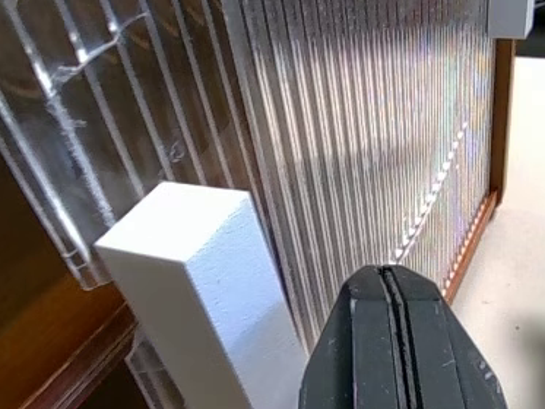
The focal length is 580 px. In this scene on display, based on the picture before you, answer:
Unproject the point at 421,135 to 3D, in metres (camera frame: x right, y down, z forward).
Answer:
(0.056, -0.026, 0.214)

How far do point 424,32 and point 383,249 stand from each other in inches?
3.04

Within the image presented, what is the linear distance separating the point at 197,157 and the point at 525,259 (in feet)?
0.905

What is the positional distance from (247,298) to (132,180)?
0.029 metres

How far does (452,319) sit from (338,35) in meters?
0.086

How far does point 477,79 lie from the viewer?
0.915 ft

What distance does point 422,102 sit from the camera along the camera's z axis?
0.210m

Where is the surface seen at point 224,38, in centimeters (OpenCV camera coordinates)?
(-0.8, -3.0, 10.8)

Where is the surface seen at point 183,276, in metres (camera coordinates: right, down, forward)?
(-0.013, 0.011, 0.087)

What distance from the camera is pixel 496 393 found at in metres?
0.067

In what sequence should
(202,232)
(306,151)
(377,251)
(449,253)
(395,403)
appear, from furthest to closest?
(449,253)
(377,251)
(306,151)
(202,232)
(395,403)

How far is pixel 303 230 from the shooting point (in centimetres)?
14.3

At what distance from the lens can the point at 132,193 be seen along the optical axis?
0.336 feet

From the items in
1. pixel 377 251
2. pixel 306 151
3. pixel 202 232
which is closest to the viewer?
pixel 202 232

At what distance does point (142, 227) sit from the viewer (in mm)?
93

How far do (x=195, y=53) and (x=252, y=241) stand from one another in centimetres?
3.5

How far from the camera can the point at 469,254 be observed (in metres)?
0.320

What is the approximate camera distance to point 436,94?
22.4 cm

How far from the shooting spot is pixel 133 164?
10.2 cm

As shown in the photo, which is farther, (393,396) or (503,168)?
(503,168)

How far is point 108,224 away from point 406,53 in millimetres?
122

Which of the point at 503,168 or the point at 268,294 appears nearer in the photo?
the point at 268,294

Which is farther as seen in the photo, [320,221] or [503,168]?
[503,168]
